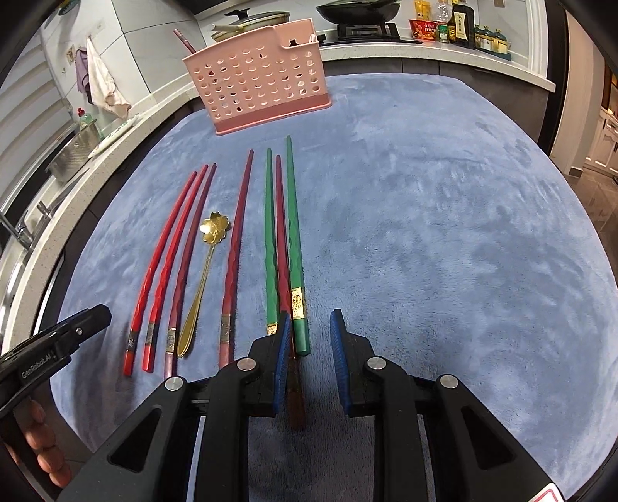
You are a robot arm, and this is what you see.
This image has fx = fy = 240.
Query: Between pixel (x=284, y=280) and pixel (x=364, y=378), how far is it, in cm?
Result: Around 9.0 cm.
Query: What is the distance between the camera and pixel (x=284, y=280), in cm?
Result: 15.1 cm from the camera.
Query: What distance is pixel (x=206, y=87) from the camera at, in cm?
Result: I'd estimate 25.1 cm.
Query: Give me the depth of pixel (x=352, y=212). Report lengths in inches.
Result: Close to 6.8 in.
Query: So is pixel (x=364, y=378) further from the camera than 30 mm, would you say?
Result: yes
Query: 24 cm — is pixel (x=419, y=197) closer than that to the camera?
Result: yes
